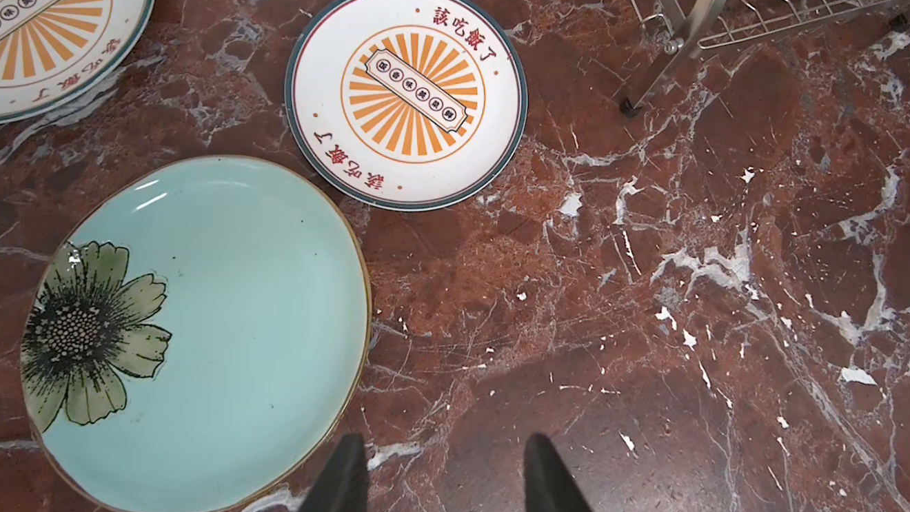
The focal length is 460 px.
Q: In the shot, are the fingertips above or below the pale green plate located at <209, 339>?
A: The fingertips appear below the pale green plate located at <209, 339> in the shot.
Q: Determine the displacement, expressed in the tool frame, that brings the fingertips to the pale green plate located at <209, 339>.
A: Go 0.154 meters left, 0.119 meters down and 0.161 meters forward.
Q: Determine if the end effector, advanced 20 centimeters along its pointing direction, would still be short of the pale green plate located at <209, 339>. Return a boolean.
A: False
